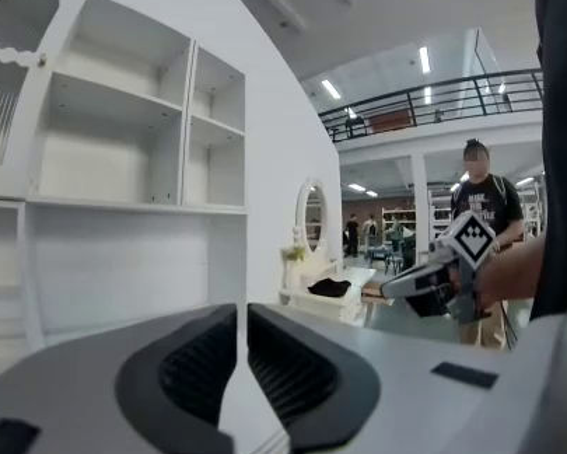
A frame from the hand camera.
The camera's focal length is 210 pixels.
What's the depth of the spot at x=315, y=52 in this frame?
4.06 m.
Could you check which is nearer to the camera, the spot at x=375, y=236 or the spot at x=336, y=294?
The spot at x=336, y=294.
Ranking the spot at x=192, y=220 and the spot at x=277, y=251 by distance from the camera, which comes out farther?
The spot at x=277, y=251.
